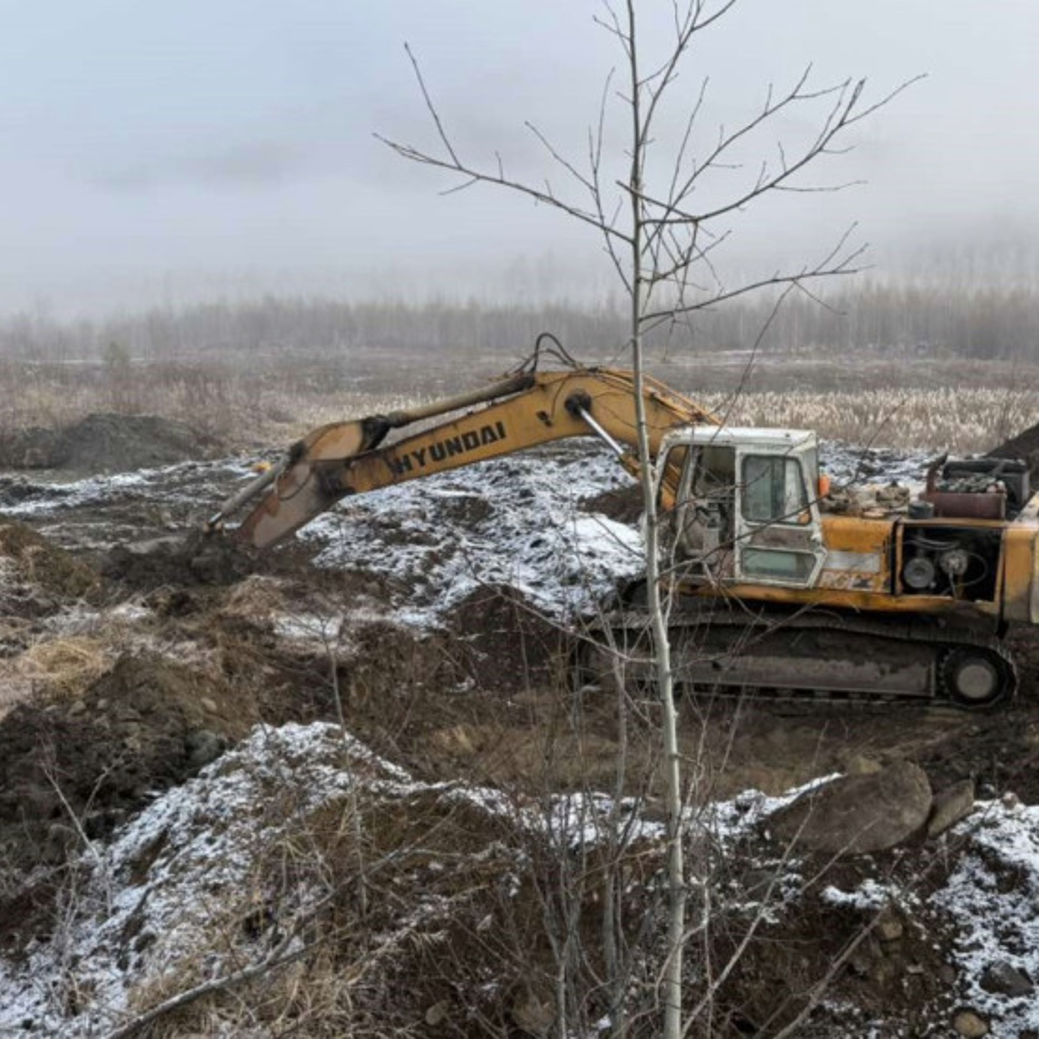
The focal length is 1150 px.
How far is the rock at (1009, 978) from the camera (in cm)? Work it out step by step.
Endpoints: (981, 972), (1033, 984)
Real size ≈ 23.7 cm
Size in the image = √((1033 − 981)² + (984 − 972)²) = 53 px
Distance from the camera = focal length × real size / size in the image = 1150 × 23.7 / 53 = 514.2 cm
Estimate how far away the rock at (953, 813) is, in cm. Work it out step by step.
Endpoints: (925, 825), (975, 794)
Real size ≈ 30.8 cm
Size in the image = √((975 − 925)² + (825 − 794)²) = 59 px
Distance from the camera = focal length × real size / size in the image = 1150 × 30.8 / 59 = 600.3 cm
